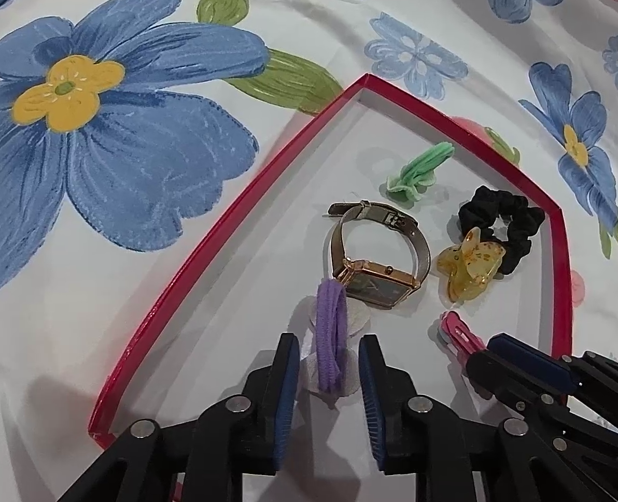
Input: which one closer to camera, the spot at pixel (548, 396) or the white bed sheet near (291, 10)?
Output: The spot at pixel (548, 396), it seems.
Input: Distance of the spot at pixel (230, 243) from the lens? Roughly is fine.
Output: Maybe 15cm.
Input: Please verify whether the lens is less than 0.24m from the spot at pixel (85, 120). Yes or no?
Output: Yes.
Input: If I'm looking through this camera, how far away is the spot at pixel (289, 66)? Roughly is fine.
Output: Around 22cm.
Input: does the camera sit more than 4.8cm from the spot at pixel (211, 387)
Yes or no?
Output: Yes.
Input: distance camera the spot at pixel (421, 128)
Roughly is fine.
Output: Roughly 24cm.
